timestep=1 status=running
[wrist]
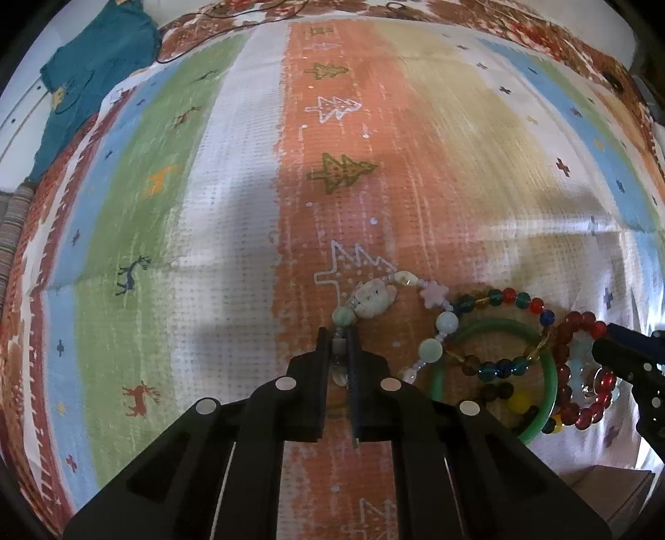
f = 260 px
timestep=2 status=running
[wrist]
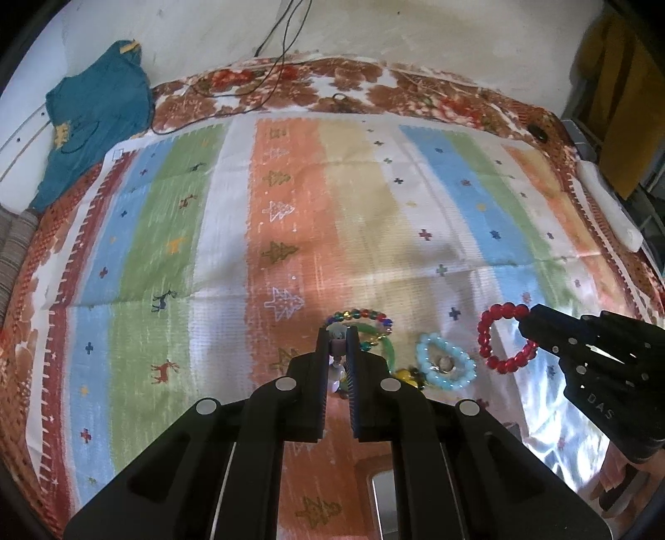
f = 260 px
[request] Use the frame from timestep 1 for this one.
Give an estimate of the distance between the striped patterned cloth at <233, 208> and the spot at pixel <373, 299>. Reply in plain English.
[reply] 3.8 inches or so.
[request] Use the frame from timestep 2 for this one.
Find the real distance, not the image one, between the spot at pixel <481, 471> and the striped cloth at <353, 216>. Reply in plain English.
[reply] ~12.7 inches
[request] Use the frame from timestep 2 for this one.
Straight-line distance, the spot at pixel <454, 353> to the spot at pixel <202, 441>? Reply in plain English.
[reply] Looks like 10.5 inches.
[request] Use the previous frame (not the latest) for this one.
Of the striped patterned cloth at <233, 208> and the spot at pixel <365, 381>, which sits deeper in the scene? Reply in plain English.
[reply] It would be the striped patterned cloth at <233, 208>.
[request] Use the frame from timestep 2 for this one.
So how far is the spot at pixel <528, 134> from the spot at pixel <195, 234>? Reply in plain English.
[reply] Just about 40.3 inches.
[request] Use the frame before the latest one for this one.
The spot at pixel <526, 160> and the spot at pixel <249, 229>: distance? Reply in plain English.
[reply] The distance is about 8.1 inches.
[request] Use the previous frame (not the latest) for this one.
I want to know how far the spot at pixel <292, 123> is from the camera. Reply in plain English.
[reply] That's 6.4 inches.
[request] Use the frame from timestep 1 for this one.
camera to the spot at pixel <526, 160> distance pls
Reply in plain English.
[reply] The spot at pixel <526, 160> sits about 5.6 inches away.
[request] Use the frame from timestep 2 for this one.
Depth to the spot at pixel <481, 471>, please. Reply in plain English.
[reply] Its depth is about 1.5 inches.
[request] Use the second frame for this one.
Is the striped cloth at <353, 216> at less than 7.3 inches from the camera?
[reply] No.
